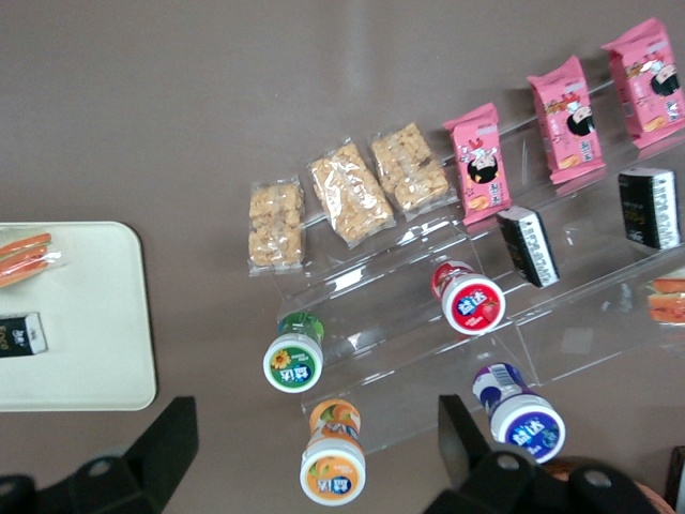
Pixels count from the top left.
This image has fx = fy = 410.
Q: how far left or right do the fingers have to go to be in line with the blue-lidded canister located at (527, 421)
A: Probably 0.155 metres right.
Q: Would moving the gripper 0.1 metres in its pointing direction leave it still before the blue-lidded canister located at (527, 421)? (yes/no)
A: Yes
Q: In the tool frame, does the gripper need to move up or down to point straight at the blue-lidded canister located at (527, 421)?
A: It's down in the gripper's frame.
